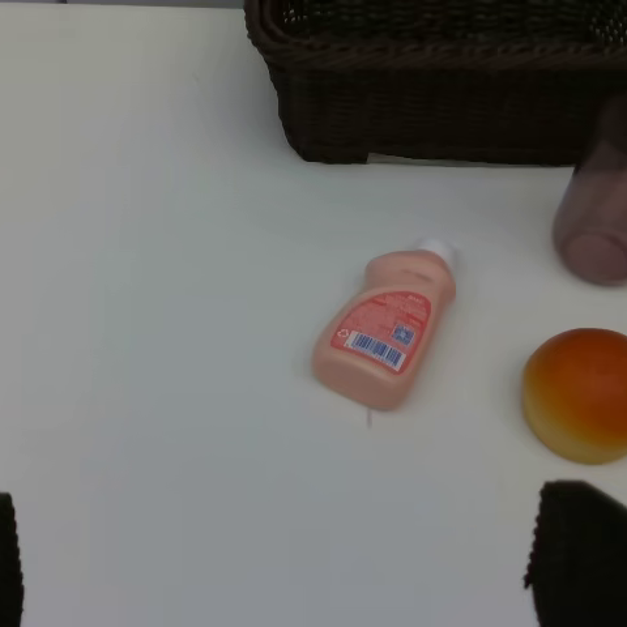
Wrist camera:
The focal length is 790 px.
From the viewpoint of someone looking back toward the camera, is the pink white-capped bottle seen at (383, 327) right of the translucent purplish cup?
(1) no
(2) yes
2

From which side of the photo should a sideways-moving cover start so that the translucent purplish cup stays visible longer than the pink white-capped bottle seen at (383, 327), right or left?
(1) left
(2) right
1

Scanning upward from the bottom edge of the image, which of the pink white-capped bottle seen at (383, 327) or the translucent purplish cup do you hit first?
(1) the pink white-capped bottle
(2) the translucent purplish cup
1

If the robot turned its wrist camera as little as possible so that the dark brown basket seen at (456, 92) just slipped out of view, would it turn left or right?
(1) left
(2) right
1

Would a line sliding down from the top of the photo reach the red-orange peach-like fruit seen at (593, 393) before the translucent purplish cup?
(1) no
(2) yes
1

